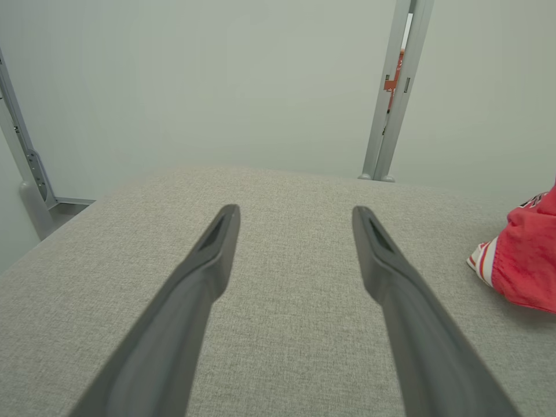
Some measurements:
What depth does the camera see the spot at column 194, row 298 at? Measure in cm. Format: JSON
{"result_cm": 7}
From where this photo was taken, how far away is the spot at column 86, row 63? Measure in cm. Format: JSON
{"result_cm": 70}
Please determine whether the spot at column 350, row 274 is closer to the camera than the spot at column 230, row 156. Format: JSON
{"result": true}
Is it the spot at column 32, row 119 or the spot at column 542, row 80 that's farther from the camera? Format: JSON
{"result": "spot at column 32, row 119"}
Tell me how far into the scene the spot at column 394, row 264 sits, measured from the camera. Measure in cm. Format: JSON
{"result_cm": 8}
